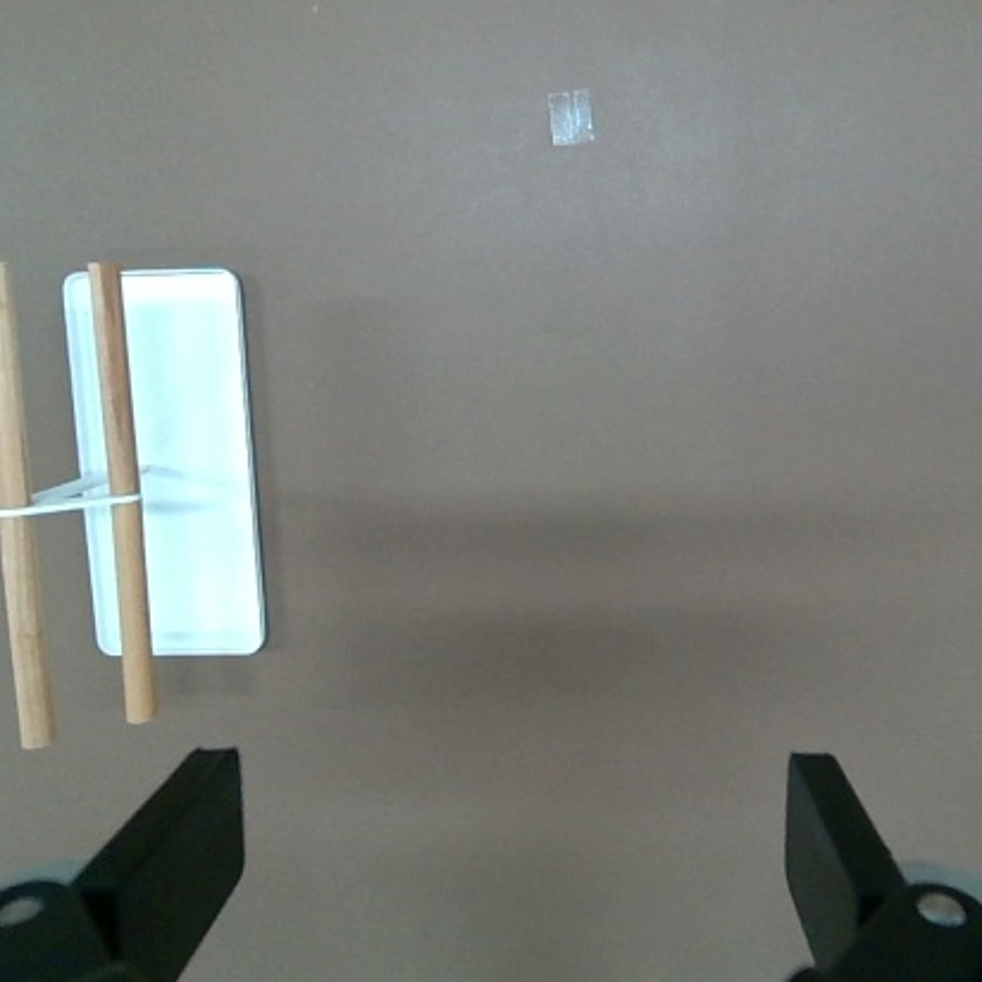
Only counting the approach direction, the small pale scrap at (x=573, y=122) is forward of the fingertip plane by 39.4 cm.
